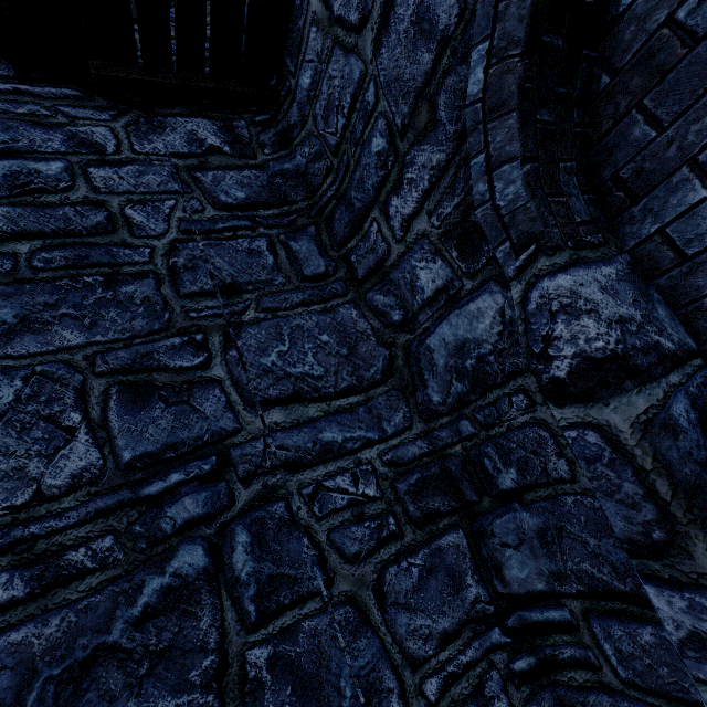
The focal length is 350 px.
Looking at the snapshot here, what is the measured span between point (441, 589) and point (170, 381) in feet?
7.42

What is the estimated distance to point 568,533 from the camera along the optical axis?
2.01 m

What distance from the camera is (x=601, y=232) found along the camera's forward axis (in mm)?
1874

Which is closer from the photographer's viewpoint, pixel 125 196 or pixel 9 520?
pixel 9 520

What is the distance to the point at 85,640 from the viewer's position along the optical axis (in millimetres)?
1679

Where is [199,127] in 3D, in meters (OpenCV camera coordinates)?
(-1.49, -2.18, 3.41)

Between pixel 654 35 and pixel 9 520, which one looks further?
pixel 9 520

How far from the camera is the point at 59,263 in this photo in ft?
7.83

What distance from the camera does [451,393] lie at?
2.56 meters

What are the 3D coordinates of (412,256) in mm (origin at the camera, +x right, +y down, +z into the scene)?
(429, -702, 2566)

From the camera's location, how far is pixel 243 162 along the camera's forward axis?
3.41 meters

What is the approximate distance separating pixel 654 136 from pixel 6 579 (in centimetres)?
372

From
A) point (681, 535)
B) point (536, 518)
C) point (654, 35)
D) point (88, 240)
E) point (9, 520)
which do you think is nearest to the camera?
point (681, 535)

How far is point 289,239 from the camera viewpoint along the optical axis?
3207 millimetres

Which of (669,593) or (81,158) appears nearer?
(669,593)

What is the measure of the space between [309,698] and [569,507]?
174 cm

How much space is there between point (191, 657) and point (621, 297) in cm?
274

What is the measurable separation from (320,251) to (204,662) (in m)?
2.90

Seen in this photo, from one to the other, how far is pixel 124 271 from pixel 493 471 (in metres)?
2.93

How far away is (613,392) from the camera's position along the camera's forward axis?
4.73 ft

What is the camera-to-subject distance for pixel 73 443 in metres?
1.99

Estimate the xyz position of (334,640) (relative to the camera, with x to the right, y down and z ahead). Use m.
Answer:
(-0.11, 1.64, 2.03)

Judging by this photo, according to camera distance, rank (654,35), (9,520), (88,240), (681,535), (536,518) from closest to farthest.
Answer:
(681,535) < (654,35) < (9,520) < (536,518) < (88,240)
